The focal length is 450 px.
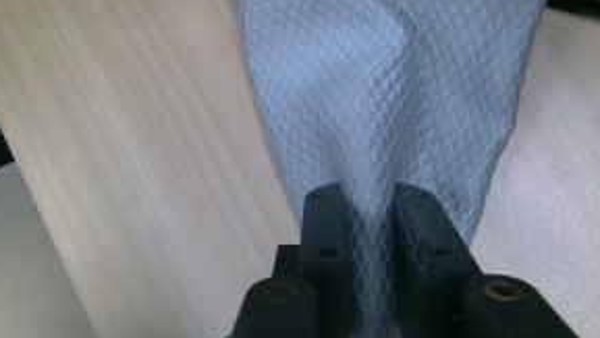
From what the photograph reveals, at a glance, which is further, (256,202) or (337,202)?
(256,202)

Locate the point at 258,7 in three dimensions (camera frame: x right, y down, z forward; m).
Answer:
(-0.009, -0.038, 0.109)

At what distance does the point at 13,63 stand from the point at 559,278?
0.576ft

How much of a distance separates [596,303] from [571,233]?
1.9 centimetres

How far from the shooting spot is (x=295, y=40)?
104 millimetres

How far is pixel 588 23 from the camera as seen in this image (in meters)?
0.12

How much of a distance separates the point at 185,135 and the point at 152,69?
24mm

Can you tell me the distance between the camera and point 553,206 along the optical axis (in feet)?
0.37

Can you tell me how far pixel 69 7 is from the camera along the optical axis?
0.15 meters

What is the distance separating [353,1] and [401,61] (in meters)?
0.02

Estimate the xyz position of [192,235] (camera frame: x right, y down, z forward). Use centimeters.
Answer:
(-3.1, 2.0, 13.4)

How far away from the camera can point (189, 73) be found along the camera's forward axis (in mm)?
139

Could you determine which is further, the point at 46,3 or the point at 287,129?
the point at 46,3

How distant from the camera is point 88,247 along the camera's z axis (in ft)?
0.46

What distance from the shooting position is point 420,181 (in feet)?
0.32

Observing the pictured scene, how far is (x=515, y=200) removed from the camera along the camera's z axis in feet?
0.38

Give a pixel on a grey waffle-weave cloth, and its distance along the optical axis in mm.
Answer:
(397, 61), 91 mm

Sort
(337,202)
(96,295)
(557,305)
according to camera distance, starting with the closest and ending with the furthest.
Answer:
(337,202), (557,305), (96,295)
